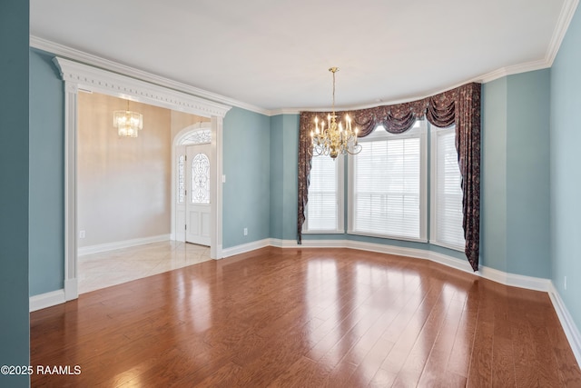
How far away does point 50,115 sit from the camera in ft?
10.3

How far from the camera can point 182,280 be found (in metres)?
4.00

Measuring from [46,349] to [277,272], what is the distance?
2696 mm

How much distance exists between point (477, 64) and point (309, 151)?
295 centimetres

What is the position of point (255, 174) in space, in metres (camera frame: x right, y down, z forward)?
(-0.70, -0.40, 5.81)

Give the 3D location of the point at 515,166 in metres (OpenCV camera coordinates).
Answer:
(2.89, -0.35, 3.71)

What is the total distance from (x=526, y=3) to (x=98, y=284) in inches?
215

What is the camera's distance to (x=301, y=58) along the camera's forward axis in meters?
3.44

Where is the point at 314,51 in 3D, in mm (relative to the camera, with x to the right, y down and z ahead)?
(272, -1609, 3262)

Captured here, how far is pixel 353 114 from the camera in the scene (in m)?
5.62

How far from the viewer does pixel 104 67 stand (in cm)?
354

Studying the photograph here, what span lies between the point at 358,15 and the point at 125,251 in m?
5.60

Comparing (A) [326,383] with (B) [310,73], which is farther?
(B) [310,73]

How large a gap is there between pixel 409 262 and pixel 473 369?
2863mm

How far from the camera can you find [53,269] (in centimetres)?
320

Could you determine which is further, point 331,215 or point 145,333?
point 331,215

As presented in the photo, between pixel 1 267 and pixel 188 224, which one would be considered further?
pixel 188 224

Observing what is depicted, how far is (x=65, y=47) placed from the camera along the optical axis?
3170 millimetres

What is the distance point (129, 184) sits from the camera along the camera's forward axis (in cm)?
608

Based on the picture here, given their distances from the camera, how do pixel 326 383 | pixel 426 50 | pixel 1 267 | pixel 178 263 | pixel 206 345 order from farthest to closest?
pixel 178 263, pixel 426 50, pixel 206 345, pixel 326 383, pixel 1 267

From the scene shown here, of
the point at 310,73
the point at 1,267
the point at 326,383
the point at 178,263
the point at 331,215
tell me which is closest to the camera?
the point at 1,267

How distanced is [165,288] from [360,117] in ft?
14.3

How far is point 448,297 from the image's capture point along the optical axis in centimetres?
339
